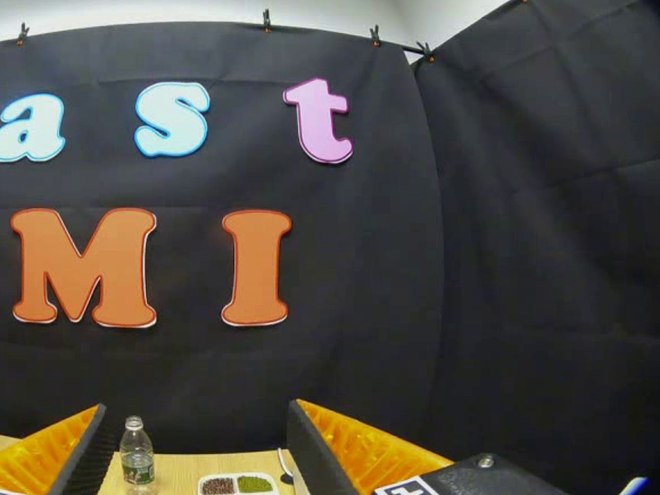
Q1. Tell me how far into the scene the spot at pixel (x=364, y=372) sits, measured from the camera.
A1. about 900 millimeters

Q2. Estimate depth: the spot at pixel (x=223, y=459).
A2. about 662 millimeters

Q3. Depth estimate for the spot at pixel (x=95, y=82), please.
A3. about 716 millimeters

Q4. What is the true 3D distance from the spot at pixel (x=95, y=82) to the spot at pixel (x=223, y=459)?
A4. about 1109 millimeters

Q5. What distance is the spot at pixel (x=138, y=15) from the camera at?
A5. about 988 millimeters

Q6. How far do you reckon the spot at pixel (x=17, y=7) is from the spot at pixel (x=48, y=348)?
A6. about 1529 millimeters

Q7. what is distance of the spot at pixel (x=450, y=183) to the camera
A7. about 1043 millimeters

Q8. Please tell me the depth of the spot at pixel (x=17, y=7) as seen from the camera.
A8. about 750 millimeters

